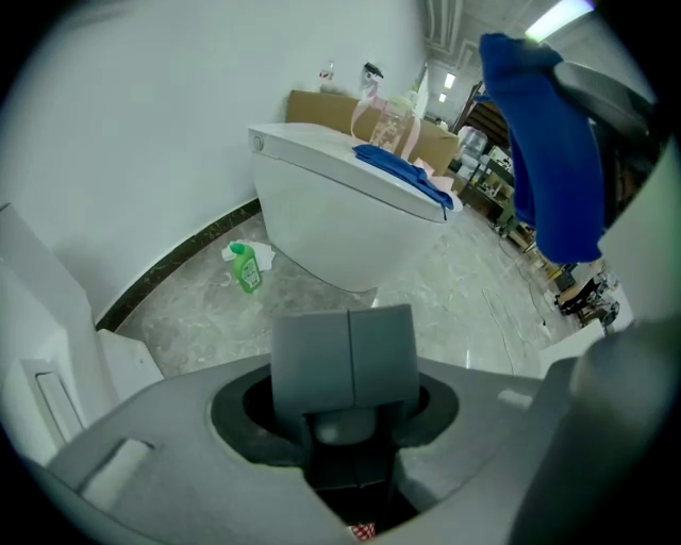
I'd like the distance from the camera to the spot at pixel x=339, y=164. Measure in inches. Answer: It's roughly 12.5 inches from the lens.
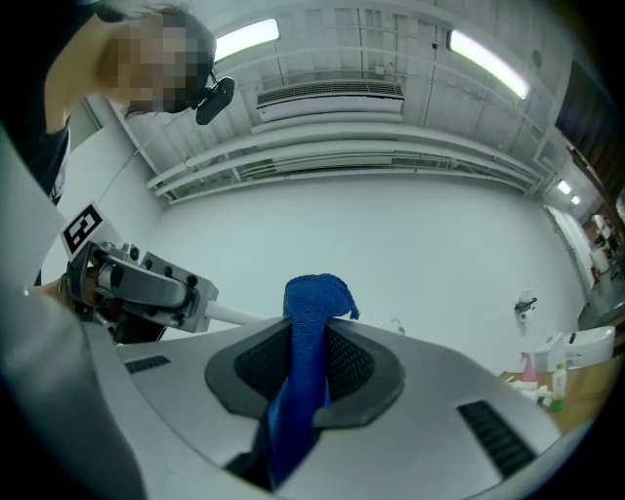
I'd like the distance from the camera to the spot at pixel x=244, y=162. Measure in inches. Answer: It's roughly 51.5 inches from the lens.
